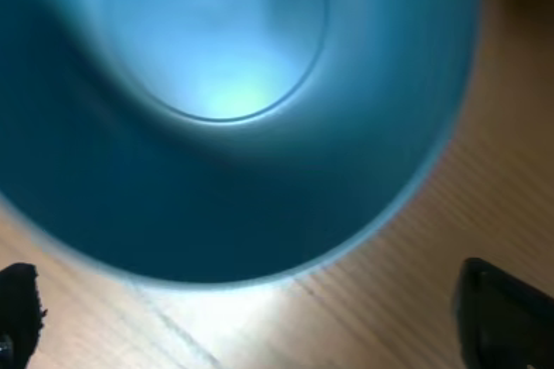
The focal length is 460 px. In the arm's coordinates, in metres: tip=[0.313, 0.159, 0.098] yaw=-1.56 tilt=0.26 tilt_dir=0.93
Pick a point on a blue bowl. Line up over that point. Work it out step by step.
Blue bowl: at (205, 52)
Going straight down, the gripper lands at: (284, 138)
Gap right in the image ≈ -0.036 m
Gap up in the image ≈ 0.032 m
Image right, in the arm's axes = (cos(yaw), sin(yaw)) = (cos(-1.56), sin(-1.56)) = (0.011, -1.000)
Image up, in the arm's axes = (-sin(yaw), cos(yaw)) = (1.000, 0.011)
Move = gap right × image right + gap up × image up = -0.036 × (0.011, -1.000) + 0.032 × (1.000, 0.011) = (0.032, 0.036) m
Target = tip + move = (0.313, 0.159) + (0.032, 0.036) = (0.345, 0.195) m
Length of the move = √(0.032² + 0.036²) = 0.048 m
Lined up before moving (within 0.02 m)? 0.048 ≥ 0.02, so no
